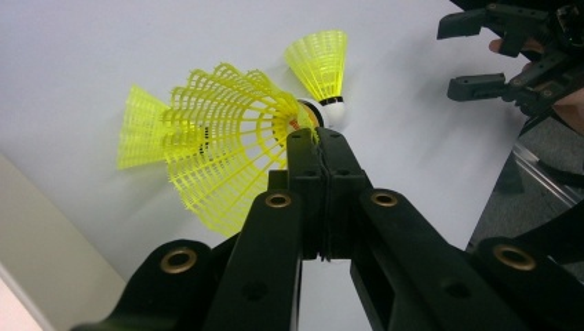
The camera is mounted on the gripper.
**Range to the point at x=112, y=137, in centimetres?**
25.3 cm

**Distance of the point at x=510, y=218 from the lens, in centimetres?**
118.8 cm

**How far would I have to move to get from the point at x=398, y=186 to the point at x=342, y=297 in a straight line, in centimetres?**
11.8 cm

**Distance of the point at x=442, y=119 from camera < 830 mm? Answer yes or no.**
yes

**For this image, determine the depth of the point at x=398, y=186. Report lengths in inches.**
11.5 in

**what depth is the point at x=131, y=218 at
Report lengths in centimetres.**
23.2 cm

